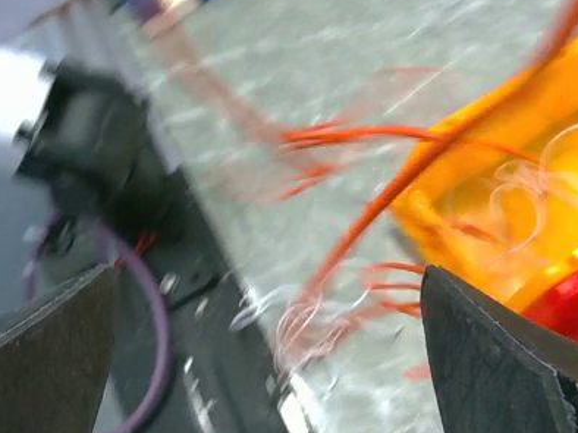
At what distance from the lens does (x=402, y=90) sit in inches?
18.85

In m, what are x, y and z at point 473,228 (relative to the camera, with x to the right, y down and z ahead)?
(0.131, 0.008, 0.410)

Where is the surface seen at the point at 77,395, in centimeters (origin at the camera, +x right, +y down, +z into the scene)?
(-4.4, 3.8, 12.1)

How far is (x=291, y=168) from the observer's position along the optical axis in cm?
47.6

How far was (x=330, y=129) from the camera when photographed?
481 millimetres

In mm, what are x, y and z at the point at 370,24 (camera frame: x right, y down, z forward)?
(73, -173, 517)

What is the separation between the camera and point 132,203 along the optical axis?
0.441 meters

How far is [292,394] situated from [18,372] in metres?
0.322

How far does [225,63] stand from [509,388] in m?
0.495

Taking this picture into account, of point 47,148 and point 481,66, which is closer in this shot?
point 47,148

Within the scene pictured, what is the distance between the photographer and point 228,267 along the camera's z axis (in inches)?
17.85

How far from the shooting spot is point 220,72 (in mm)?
542

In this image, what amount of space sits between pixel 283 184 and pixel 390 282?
122 mm

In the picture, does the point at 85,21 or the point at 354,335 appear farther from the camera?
the point at 85,21

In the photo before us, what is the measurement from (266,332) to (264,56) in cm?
26.0

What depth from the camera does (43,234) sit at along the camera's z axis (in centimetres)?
50.6

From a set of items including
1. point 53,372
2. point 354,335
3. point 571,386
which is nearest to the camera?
point 571,386

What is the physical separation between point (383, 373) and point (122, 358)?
197mm

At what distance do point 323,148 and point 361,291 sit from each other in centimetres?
12.6

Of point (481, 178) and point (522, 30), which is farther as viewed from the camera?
point (522, 30)

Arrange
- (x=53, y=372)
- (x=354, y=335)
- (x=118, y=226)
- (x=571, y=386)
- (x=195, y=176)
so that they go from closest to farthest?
1. (x=571, y=386)
2. (x=53, y=372)
3. (x=354, y=335)
4. (x=118, y=226)
5. (x=195, y=176)

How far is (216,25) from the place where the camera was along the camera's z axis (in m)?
0.570

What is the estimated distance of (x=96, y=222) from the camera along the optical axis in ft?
1.596
